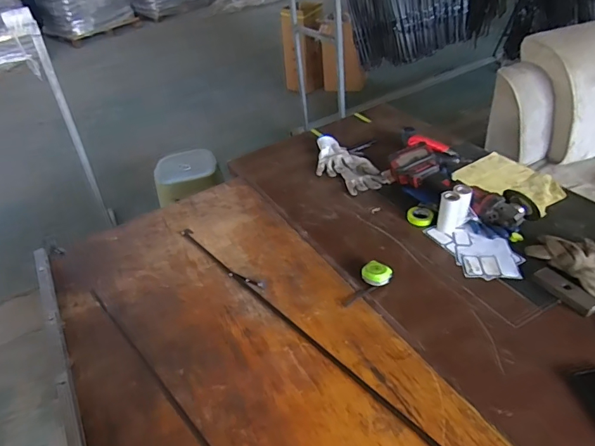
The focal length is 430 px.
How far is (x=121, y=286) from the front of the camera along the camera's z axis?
3.424ft

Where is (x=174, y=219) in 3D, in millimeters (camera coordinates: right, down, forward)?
(-365, -10, 1261)

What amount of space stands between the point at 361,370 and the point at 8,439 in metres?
1.448

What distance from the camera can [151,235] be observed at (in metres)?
1.204

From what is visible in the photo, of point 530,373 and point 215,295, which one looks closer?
point 530,373

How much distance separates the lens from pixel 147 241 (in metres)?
1.188

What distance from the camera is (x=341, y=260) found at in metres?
1.075

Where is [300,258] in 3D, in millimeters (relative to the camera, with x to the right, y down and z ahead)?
(5, 88, 1092)

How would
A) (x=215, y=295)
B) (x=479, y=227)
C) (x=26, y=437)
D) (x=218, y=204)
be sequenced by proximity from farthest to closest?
(x=26, y=437) → (x=218, y=204) → (x=479, y=227) → (x=215, y=295)

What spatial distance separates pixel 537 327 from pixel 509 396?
193 millimetres

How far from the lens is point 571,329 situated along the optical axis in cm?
88.9

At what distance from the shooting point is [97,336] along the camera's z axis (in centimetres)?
90.4

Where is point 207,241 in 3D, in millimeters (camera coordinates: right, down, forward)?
(-247, 51, 1173)

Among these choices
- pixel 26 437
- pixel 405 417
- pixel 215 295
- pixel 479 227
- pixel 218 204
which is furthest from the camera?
pixel 26 437

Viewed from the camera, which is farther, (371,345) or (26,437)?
(26,437)

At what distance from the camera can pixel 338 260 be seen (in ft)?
3.543

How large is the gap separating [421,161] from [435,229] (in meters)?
0.226

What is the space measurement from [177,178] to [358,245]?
1.250m

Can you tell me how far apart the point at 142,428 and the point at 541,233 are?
0.988 metres

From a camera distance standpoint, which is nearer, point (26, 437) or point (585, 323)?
point (585, 323)

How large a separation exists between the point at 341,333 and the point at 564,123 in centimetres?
139.8

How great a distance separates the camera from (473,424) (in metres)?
0.753

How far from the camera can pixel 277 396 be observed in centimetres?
79.9
